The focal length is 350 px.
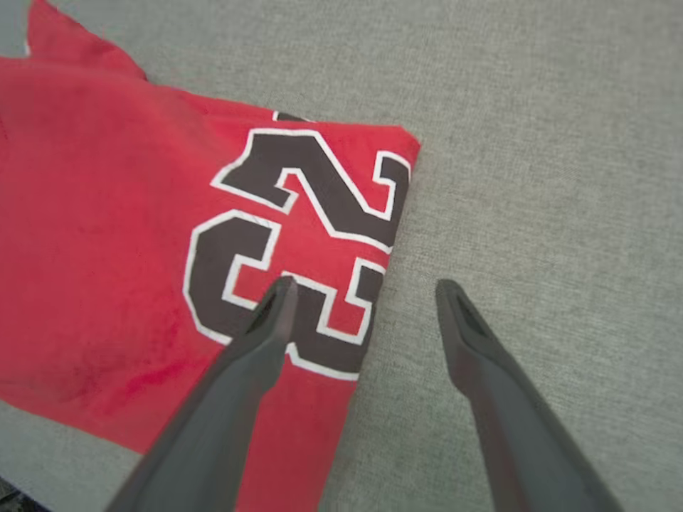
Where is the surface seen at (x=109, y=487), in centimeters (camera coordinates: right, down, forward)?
(-9.9, 9.9, 14.8)

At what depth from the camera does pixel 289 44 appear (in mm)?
174

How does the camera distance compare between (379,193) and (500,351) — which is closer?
(500,351)

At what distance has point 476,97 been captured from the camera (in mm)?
152

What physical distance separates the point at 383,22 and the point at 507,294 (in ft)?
0.468

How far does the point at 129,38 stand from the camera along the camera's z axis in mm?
194

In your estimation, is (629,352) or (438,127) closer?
(629,352)

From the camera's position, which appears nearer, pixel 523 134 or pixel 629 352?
pixel 629 352

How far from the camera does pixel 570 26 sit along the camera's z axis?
0.153m

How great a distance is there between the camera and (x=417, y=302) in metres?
0.139

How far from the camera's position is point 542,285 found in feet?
0.430

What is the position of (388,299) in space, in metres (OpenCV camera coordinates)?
(0.019, 0.018, 0.142)

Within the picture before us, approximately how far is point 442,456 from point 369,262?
0.080 m

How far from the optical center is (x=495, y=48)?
15.6cm

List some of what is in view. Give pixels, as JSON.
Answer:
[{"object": "garment", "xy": [75, 249]}]

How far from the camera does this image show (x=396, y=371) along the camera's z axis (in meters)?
0.137

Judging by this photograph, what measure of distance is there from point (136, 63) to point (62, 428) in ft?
0.603

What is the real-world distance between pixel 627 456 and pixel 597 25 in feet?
0.594
